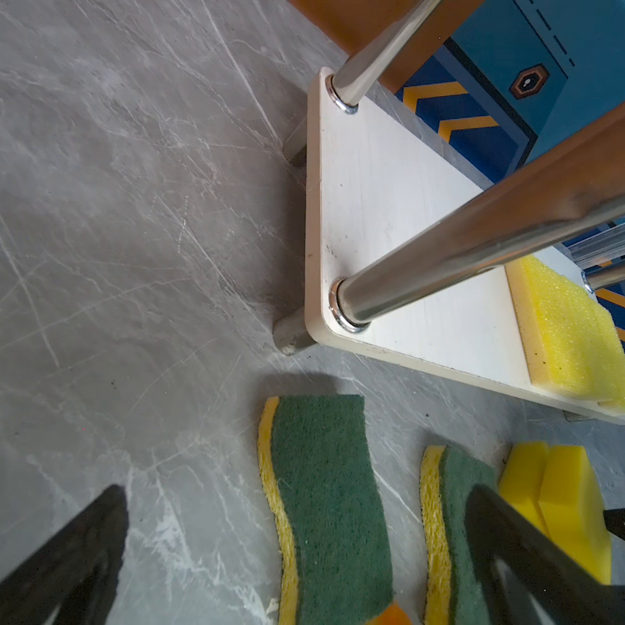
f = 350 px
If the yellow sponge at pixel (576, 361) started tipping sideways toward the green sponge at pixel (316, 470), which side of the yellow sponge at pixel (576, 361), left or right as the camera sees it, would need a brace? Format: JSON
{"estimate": "left"}
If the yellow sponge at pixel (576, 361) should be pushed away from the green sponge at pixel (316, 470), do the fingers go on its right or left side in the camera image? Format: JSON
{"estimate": "left"}
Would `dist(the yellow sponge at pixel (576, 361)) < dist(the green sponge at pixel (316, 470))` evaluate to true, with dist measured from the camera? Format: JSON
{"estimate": "no"}
